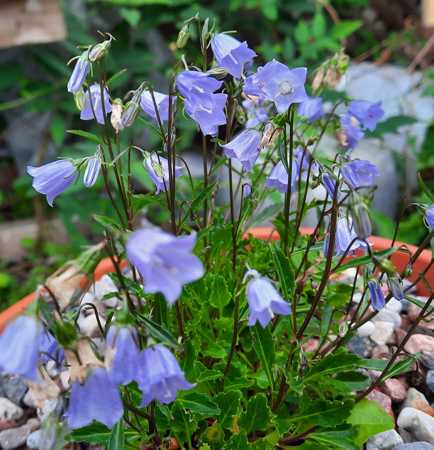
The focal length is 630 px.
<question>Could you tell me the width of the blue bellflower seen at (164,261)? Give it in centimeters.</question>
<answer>Approximately 2.5 cm.</answer>
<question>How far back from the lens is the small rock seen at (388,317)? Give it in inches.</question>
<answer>Maybe 15.3 in.</answer>
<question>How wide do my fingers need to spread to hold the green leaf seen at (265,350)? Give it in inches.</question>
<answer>I'd say 0.4 in.</answer>
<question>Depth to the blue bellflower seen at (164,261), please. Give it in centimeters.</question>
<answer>The depth is 21.1 cm.</answer>
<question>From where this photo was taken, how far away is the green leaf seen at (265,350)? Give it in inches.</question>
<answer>It's roughly 11.5 in from the lens.</answer>
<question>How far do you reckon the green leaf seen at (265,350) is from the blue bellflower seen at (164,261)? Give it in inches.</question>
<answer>The distance is about 4.0 in.</answer>
